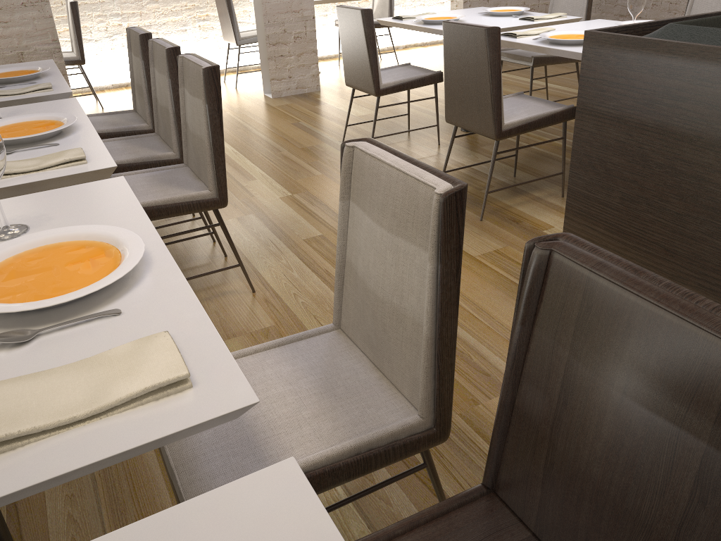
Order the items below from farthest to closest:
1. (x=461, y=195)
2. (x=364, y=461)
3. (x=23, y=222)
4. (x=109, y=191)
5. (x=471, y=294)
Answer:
(x=471, y=294)
(x=109, y=191)
(x=23, y=222)
(x=364, y=461)
(x=461, y=195)

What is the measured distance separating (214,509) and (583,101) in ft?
5.98

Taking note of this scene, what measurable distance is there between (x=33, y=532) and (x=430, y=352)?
1146 mm

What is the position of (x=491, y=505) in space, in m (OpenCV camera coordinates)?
(0.21, 0.42, 1.00)

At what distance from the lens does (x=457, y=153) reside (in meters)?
4.01

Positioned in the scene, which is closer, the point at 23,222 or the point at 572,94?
the point at 23,222

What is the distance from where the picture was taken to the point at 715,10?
11.8ft

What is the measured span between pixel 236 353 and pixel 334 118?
12.4 feet

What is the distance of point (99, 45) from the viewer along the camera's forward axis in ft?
20.3

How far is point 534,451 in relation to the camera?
91cm

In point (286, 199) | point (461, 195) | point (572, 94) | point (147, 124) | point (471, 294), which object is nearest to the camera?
point (461, 195)

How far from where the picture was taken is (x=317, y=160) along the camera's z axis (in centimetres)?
402

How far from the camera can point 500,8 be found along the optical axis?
172 inches

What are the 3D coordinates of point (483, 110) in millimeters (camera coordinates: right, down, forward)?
(574, -623, 2914)

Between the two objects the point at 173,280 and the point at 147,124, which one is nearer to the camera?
the point at 173,280

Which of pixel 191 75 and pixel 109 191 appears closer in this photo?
pixel 109 191

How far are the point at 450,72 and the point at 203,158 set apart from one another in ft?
4.42

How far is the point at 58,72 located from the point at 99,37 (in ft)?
11.7

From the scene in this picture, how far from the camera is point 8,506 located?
1.61 meters

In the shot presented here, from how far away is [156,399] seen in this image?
80 centimetres

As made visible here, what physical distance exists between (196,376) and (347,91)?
5.21 meters

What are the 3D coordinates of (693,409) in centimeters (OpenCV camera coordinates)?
(36, 18, 67)

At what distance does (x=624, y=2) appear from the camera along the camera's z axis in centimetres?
686
